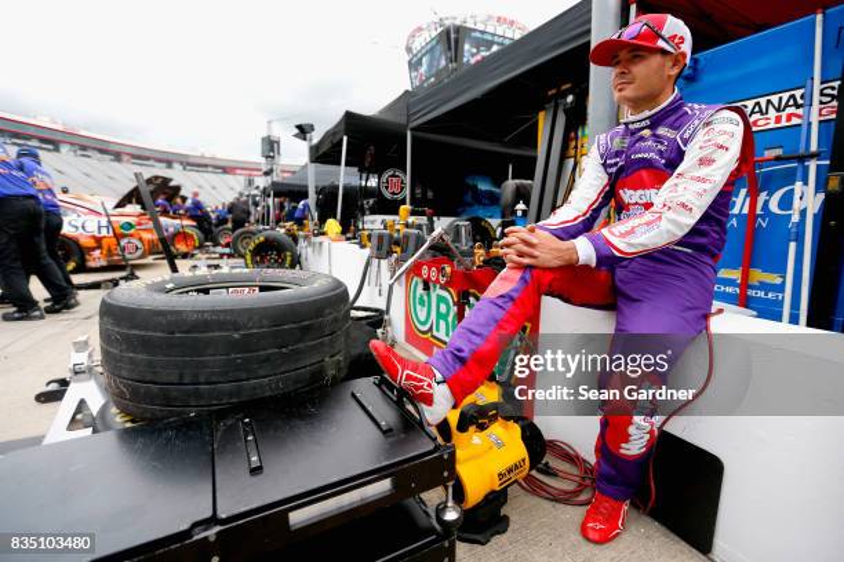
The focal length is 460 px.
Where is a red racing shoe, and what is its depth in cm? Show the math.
Location: (406, 372)
Endpoints: (370, 342), (432, 396)
Apparent size = √((432 − 370)² + (396 − 342)²) = 82 px
Real size ≈ 19.6 cm
Distance = focal length × real size ÷ apparent size = 460 × 19.6 ÷ 82 = 110.0 cm
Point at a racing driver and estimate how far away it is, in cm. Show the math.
Location: (618, 254)
Endpoints: (581, 531), (688, 30)
Apparent size = √((688 − 581)² + (531 − 30)²) = 512 px
Real size ≈ 139.0 cm
Distance = focal length × real size ÷ apparent size = 460 × 139.0 ÷ 512 = 124.9 cm
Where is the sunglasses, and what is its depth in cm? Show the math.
Location: (639, 29)
Endpoints: (615, 32), (676, 46)
Apparent size = √((676 − 615)² + (46 − 32)²) = 63 px
Real size ≈ 17.7 cm
Distance = focal length × real size ÷ apparent size = 460 × 17.7 ÷ 63 = 129.2 cm
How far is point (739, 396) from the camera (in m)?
1.16
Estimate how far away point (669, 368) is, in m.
1.25
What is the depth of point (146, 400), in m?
1.11
